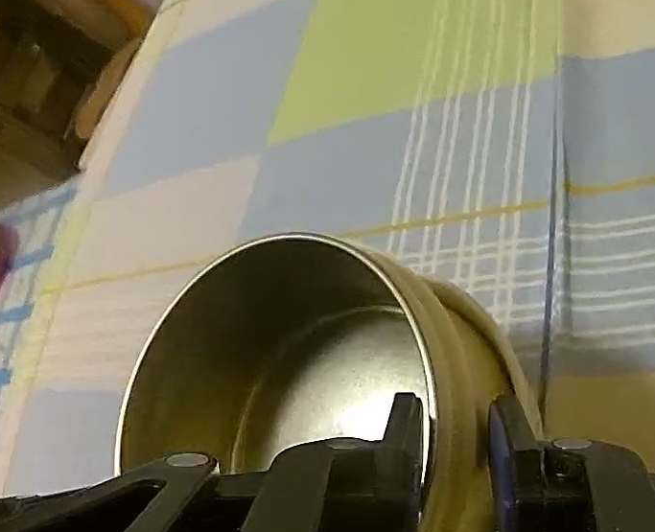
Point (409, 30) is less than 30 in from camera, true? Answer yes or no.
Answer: yes
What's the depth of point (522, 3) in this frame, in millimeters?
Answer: 343
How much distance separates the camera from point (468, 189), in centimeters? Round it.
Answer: 30
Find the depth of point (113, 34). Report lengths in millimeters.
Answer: 2195
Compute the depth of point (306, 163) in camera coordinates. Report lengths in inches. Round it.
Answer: 15
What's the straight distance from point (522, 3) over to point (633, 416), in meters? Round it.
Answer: 0.23
